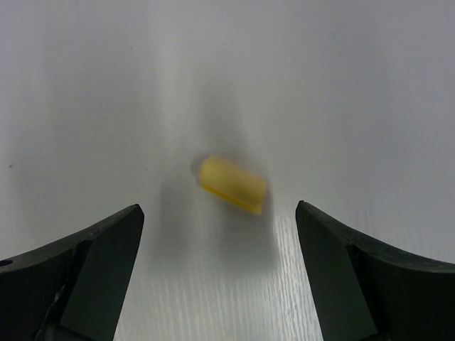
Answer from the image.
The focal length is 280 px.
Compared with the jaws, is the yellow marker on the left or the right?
Right.
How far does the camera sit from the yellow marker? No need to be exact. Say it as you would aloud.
Six inches.
